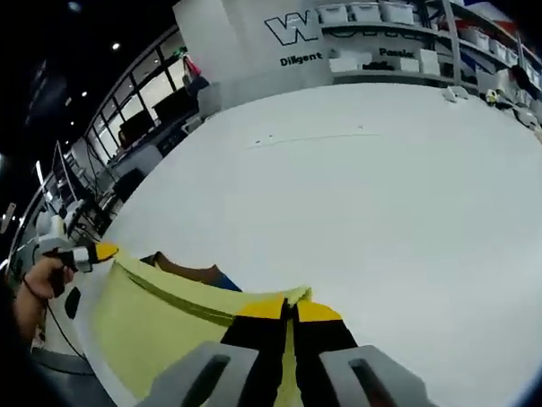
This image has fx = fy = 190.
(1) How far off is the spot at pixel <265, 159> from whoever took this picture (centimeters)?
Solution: 35.6 centimeters
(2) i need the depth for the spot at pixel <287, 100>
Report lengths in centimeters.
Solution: 70.3 centimeters
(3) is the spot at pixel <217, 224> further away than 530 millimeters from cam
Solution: no
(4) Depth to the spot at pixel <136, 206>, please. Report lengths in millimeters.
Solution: 444 millimeters
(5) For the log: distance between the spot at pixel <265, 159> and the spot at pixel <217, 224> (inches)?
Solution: 6.3 inches
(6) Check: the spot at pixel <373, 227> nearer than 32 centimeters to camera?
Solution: yes
